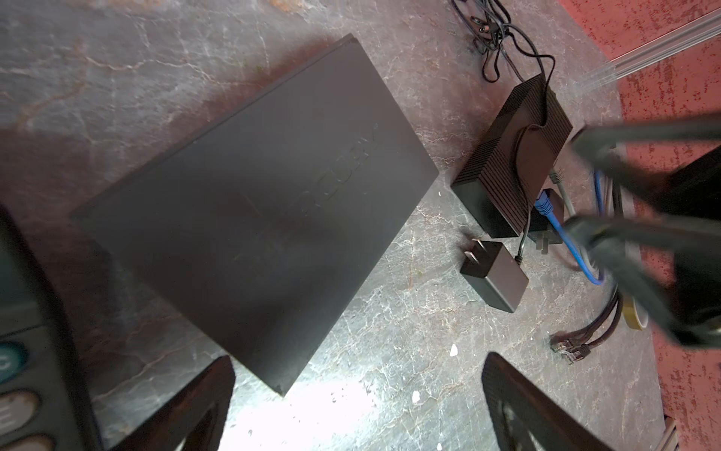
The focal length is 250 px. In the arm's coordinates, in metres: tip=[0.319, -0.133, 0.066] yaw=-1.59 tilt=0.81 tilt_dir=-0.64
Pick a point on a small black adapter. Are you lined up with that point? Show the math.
Small black adapter: at (492, 279)
Spot straight below the gripper: (318, 347)
Error right in the image ≈ 0.147 m
Error up in the image ≈ 0.027 m
Image right, in the arm's axes = (cos(yaw), sin(yaw)) = (cos(-1.59), sin(-1.59)) = (-0.019, -1.000)
Image up, in the arm's axes = (-sin(yaw), cos(yaw)) = (1.000, -0.019)
Move = error right × image right + error up × image up = 0.147 × (-0.019, -1.000) + 0.027 × (1.000, -0.019) = (0.024, -0.148) m
Target = tip + move = (0.319, -0.133) + (0.024, -0.148) = (0.343, -0.281) m
Length of the move = √(0.024² + (-0.148)²) = 0.150 m
Lined up (within 0.02 m)? 0.150 ≥ 0.02, so no
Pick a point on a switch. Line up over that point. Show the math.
Switch: at (258, 196)
Spot straight below the gripper: (318, 347)
Error right in the image ≈ -0.032 m
Error up in the image ≈ 0.065 m
Image right, in the arm's axes = (cos(yaw), sin(yaw)) = (cos(-1.59), sin(-1.59)) = (-0.019, -1.000)
Image up, in the arm's axes = (-sin(yaw), cos(yaw)) = (1.000, -0.019)
Move = error right × image right + error up × image up = -0.032 × (-0.019, -1.000) + 0.065 × (1.000, -0.019) = (0.066, 0.031) m
Target = tip + move = (0.319, -0.133) + (0.066, 0.031) = (0.385, -0.102) m
Length of the move = √(0.066² + 0.031²) = 0.073 m
Lined up already (within 0.02 m)? 0.073 ≥ 0.02, so no
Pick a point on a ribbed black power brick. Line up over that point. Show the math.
Ribbed black power brick: at (511, 156)
Spot straight below the gripper: (318, 347)
Error right in the image ≈ 0.180 m
Error up in the image ≈ 0.126 m
Image right, in the arm's axes = (cos(yaw), sin(yaw)) = (cos(-1.59), sin(-1.59)) = (-0.019, -1.000)
Image up, in the arm's axes = (-sin(yaw), cos(yaw)) = (1.000, -0.019)
Move = error right × image right + error up × image up = 0.180 × (-0.019, -1.000) + 0.126 × (1.000, -0.019) = (0.123, -0.182) m
Target = tip + move = (0.319, -0.133) + (0.123, -0.182) = (0.442, -0.315) m
Length of the move = √(0.123² + (-0.182)²) = 0.220 m
Lined up already (within 0.02 m)? 0.220 ≥ 0.02, so no
